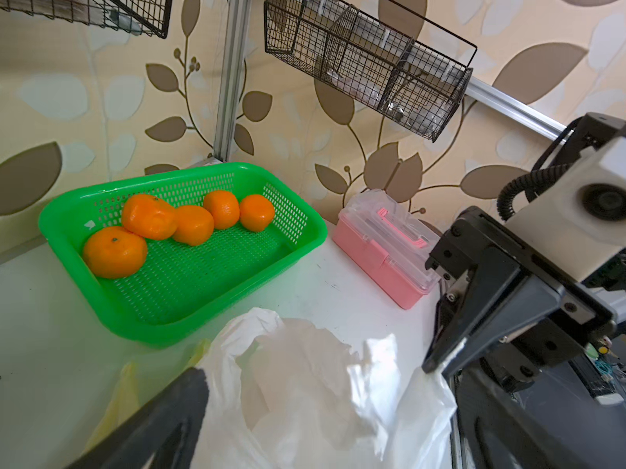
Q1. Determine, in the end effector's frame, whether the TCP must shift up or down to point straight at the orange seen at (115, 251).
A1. Move the gripper down.

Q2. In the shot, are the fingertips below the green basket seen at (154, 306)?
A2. Yes.

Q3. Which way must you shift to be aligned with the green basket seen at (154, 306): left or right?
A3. It's left for the green basket seen at (154, 306).

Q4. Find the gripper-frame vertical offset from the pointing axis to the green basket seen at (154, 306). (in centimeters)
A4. It's 18.1 centimeters down.

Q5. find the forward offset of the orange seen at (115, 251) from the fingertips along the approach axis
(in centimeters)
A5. About 26.1 centimeters.

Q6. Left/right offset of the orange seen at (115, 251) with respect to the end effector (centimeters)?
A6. Something like 31.5 centimeters to the left.

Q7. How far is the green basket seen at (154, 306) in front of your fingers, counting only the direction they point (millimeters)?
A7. I'd say 241 millimeters.

